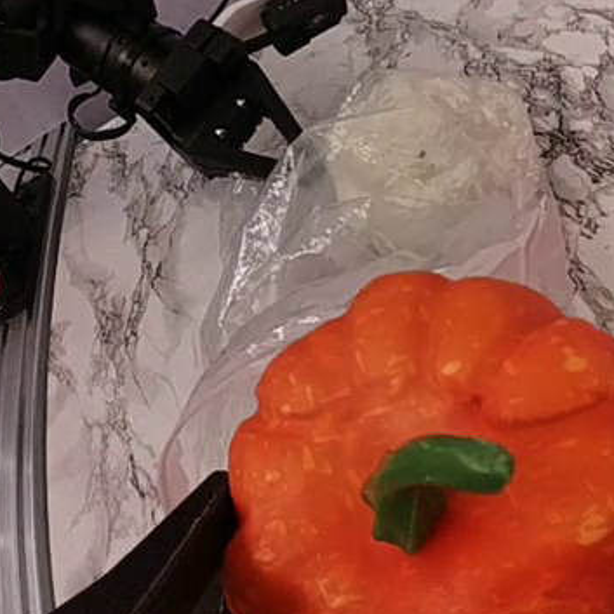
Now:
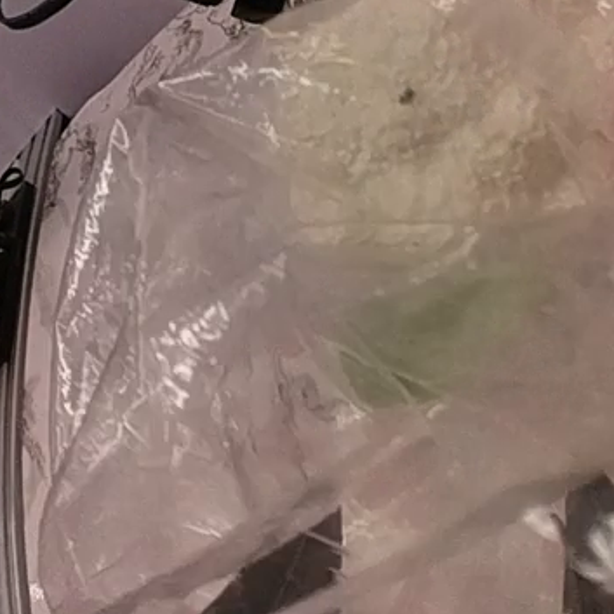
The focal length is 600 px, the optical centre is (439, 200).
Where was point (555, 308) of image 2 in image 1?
hidden
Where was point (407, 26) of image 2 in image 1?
[434, 141]
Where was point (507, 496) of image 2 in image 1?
hidden
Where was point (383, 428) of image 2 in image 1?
hidden
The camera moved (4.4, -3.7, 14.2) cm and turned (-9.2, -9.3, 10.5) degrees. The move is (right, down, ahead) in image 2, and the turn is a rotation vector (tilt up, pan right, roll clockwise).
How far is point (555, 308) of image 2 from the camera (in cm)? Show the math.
Match in image 1: hidden, so can't triangulate
Estimated depth ~ 15.0 cm
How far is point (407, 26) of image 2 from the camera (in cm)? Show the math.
Match in image 1: (434, 141)
Lens distortion: small
Corrected for the turn = (434, 141) rotated by (9.2, 9.3, -10.5) degrees = (513, 33)
Disparity in x = 513 - 407 = 106 px
Pixels from centre = 513 - 439 = 74 px
Depth = (focal length * move right - pixels from centre * move ahead) / disparity = (600 * 4.4 - 74 * 14.2) / 106 = (2640 - 1050.8) / 106 = 1589.2 / 106 = 15.0 cm
